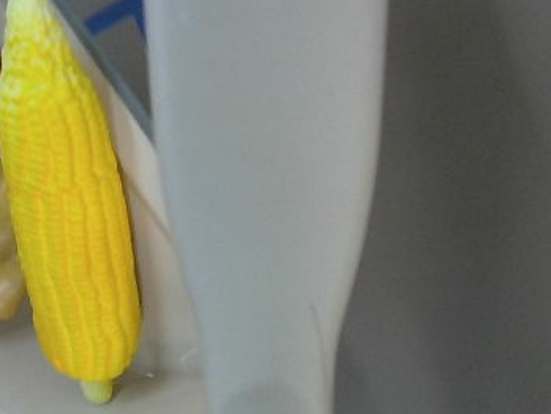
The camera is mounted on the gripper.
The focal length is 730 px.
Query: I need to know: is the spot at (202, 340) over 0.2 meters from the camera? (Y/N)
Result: N
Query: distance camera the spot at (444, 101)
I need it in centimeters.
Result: 33.3
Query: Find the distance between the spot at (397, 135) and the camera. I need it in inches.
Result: 13.7
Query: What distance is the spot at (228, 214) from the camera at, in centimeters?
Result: 11.1
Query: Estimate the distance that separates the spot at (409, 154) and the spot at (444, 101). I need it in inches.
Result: 1.2
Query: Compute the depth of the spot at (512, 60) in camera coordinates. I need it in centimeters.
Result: 31.4
